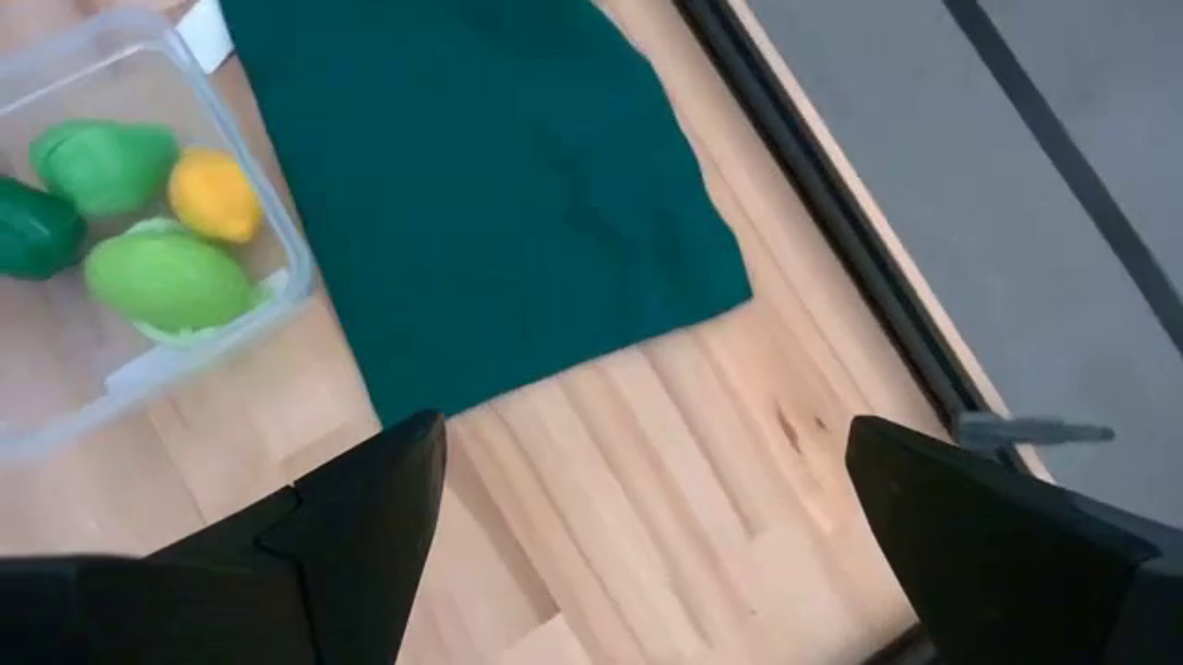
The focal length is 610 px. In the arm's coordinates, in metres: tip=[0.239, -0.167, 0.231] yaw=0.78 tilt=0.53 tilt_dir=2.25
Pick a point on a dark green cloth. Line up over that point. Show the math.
Dark green cloth: at (479, 204)
Going straight down, the gripper lands at: (581, 440)
Offset right in the image ≈ -0.060 m
Offset up in the image ≈ 0.135 m
Image right, in the arm's axes = (cos(yaw), sin(yaw)) = (cos(0.78), sin(0.78)) = (0.711, 0.703)
Image up, in the arm's axes = (-sin(yaw), cos(yaw)) = (-0.703, 0.711)
Move = offset right × image right + offset up × image up = -0.060 × (0.711, 0.703) + 0.135 × (-0.703, 0.711) = (-0.138, 0.054) m
New position = tip + move = (0.239, -0.167) + (-0.138, 0.054) = (0.101, -0.113) m
Length of the move = √((-0.138)² + 0.054²) = 0.148 m
Already lined up (within 0.02 m)? 0.148 ≥ 0.02, so no
